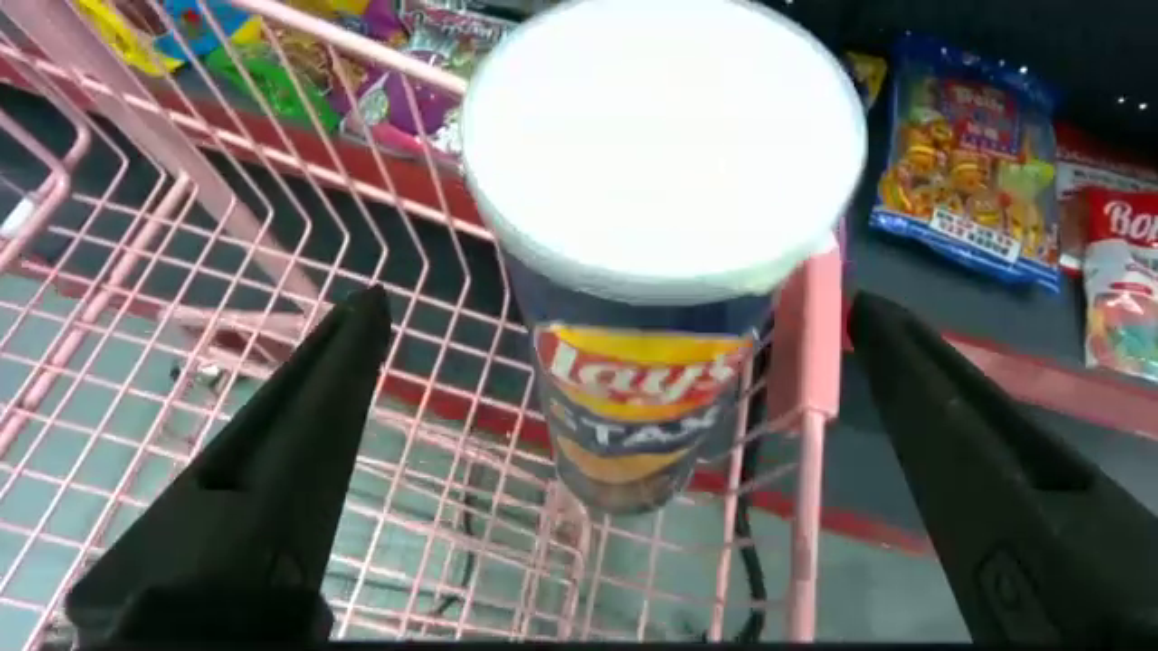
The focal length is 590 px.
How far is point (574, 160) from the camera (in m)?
0.102
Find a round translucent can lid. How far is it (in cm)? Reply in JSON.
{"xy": [664, 118], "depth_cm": 10.5}
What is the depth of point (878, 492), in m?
0.831
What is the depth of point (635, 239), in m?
0.098
